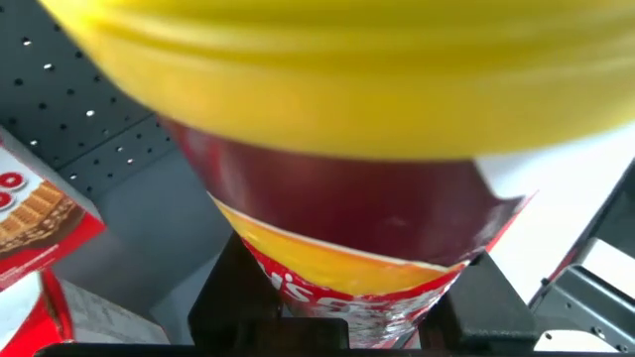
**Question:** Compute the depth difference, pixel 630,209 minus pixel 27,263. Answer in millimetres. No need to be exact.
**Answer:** 131 millimetres

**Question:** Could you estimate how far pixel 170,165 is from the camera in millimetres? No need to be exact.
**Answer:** 377 millimetres

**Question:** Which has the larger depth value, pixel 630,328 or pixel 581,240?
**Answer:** pixel 581,240

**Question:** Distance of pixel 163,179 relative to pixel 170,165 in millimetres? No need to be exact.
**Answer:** 21 millimetres

